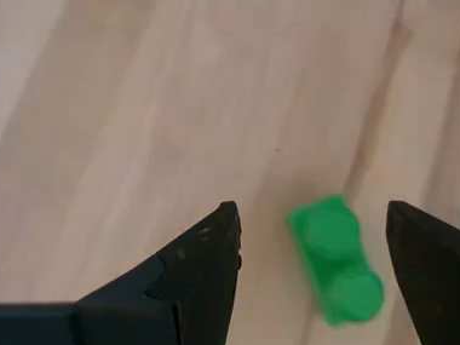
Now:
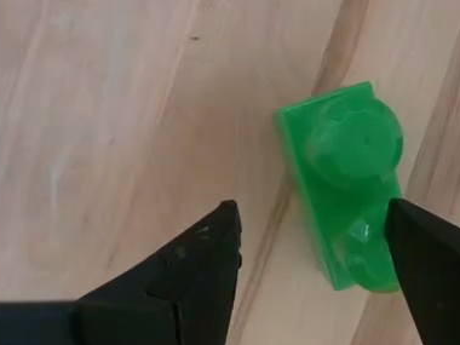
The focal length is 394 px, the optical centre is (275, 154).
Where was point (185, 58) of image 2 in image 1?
[272, 165]
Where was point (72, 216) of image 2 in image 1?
hidden
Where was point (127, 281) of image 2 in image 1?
on the gripper
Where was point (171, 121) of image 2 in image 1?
[263, 202]
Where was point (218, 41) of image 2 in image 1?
[291, 155]
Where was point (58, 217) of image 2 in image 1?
hidden
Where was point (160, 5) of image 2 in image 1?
[258, 136]
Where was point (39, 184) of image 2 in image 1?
hidden
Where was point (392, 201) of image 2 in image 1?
on the gripper
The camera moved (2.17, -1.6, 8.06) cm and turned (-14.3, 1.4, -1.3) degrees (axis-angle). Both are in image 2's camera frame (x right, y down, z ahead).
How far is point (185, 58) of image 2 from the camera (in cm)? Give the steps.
Same point in image 1: (272, 165)
Lens distortion: small
Corrected for the turn = (272, 165) rotated by (14.3, -1.4, 1.3) degrees = (263, 65)
Disparity in x = 263 - 185 = 78 px
Pixels from centre = 263 - 275 = -12 px
Depth = (focal length * move right - pixels from centre * move ahead) / disparity = (394 * 2.17 - (-12) * 8.06) / 78 = (854.98 - (-96.72)) / 78 = 951.7 / 78 = 12.2 cm
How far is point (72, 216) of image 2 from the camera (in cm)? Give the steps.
Same point in image 1: hidden, so can't triangulate
Estimated depth: about 12.2 cm
